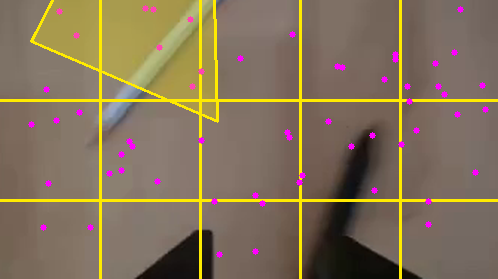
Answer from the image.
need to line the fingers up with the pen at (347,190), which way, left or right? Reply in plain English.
For alignment with the pen at (347,190), the direction of travel is right.
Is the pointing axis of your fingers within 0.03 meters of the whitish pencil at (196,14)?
No
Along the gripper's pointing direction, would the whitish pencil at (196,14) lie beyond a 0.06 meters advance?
Yes
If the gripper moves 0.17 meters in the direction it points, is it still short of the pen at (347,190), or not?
No
